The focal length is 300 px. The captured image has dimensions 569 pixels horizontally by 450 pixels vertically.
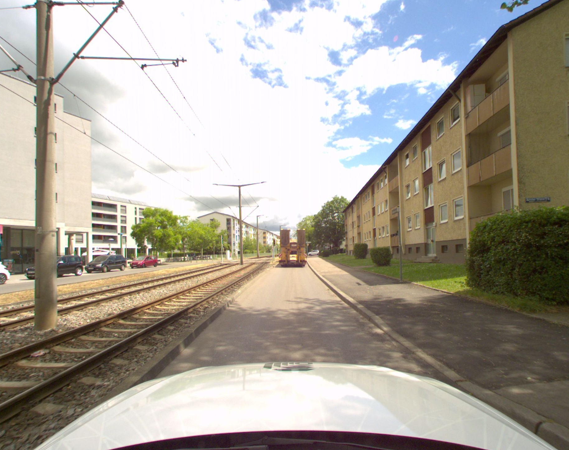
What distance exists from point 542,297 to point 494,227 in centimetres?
177

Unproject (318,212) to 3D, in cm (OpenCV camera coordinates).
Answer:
(802, -275, 7116)

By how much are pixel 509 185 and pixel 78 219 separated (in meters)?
37.4

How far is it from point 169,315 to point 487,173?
15.2 metres

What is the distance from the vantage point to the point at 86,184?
33.6m

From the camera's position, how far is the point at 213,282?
15479 millimetres

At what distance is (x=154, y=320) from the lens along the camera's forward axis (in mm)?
7099

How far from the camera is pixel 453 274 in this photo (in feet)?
38.0

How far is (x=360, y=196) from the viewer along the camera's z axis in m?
47.5

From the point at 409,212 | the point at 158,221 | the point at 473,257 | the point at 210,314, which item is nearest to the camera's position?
the point at 210,314

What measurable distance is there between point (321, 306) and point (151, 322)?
166 inches

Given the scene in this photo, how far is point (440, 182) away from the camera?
2005 centimetres

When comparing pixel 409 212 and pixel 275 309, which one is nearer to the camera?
pixel 275 309

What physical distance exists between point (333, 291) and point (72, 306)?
27.2ft

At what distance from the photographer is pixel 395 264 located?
2019cm

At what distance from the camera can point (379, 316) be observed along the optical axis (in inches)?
241

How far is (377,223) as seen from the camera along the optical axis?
124ft

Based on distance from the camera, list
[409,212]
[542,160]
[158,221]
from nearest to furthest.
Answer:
[542,160], [409,212], [158,221]

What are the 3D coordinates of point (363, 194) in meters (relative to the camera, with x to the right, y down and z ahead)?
(11.91, -4.33, 45.71)

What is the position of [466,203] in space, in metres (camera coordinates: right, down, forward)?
(9.80, -1.11, 16.30)

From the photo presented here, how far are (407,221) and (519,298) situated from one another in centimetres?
2125

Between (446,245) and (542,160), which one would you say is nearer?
(542,160)

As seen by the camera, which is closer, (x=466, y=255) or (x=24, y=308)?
(x=466, y=255)
